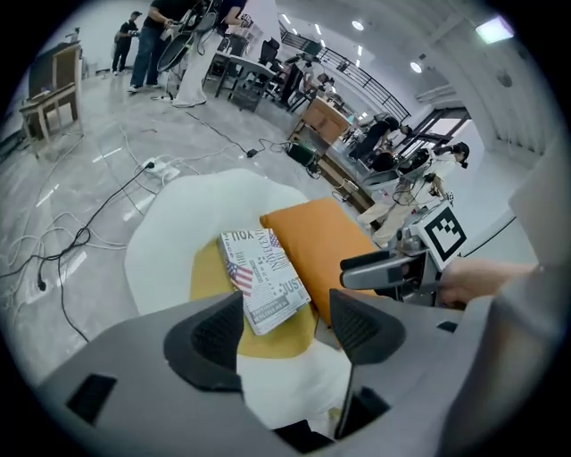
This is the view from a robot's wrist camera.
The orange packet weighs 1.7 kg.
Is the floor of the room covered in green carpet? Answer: No, the floor is smooth, shiny and grey.
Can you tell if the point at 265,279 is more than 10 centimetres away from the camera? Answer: Yep
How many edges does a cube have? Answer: Twelve edges
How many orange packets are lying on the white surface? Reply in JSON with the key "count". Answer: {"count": 1}
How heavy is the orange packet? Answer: The orange packet weighs 1.7 kg.
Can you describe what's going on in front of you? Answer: I'm looking down at a white surface holding a small printed box and an orange packet, with another gripper bearing a black-and-white square marker reaching in from the right. Around it is a large, bright room with a shiny grey floor, loose cables, desks and several people in the background.
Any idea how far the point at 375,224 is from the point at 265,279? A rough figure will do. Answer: Approximately 197 centimetres
